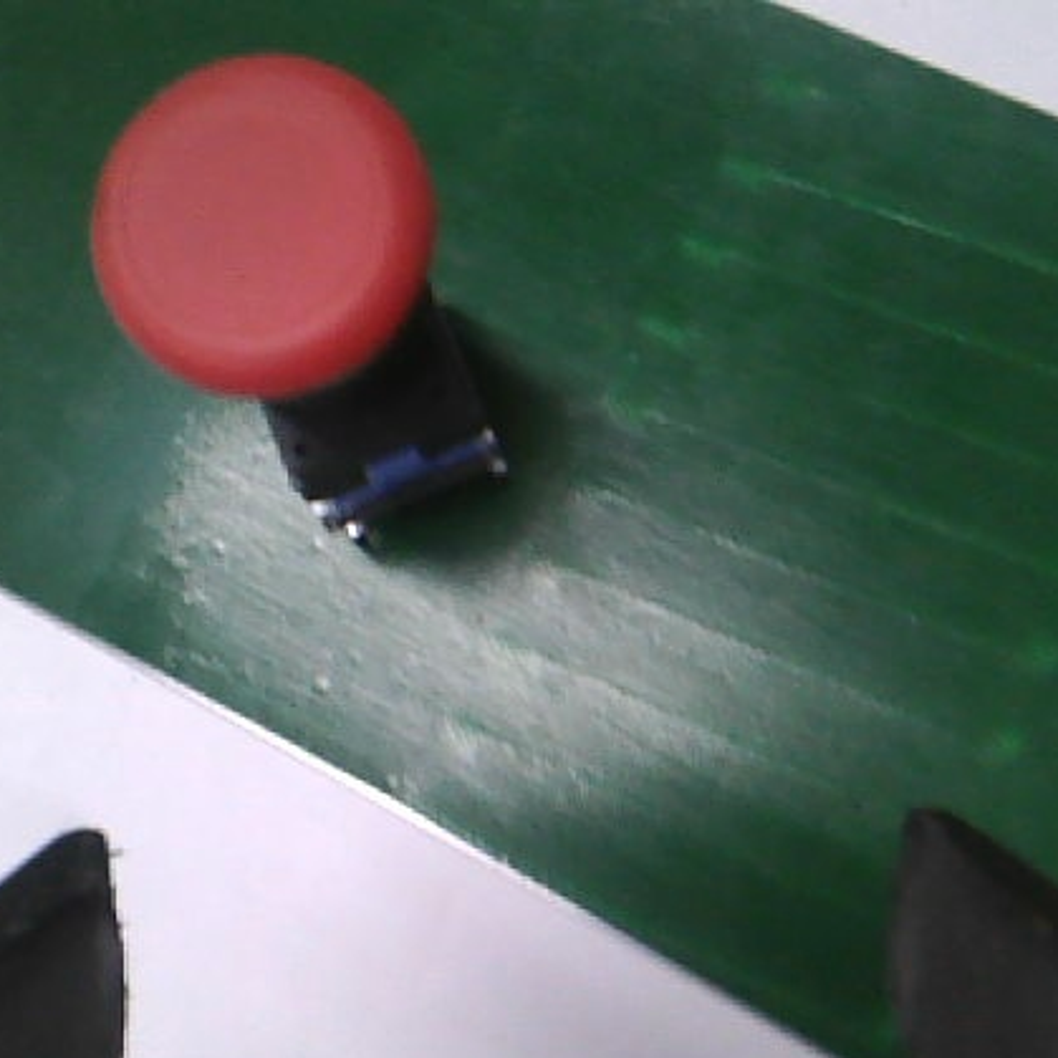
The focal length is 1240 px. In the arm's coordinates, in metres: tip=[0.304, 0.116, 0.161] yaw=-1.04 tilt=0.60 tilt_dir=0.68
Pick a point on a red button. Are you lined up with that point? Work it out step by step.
Red button: pixel (263, 215)
Spot straight below the gripper: (579, 898)
Error right in the image ≈ -0.026 m
Error up in the image ≈ 0.073 m
Image right, in the arm's axes = (cos(yaw), sin(yaw)) = (cos(-1.04), sin(-1.04)) = (0.506, -0.862)
Image up, in the arm's axes = (-sin(yaw), cos(yaw)) = (0.862, 0.506)
Move = error right * image right + error up * image up = -0.026 * (0.506, -0.862) + 0.073 * (0.862, 0.506) = (0.050, 0.059) m
Goal = tip + move = (0.304, 0.116) + (0.050, 0.059) = (0.354, 0.175) m
Distance to move = sqrt(0.050^2 + 0.059^2) = 0.077 m
Lined up (within 0.02 m)? 0.077 >= 0.02, so no
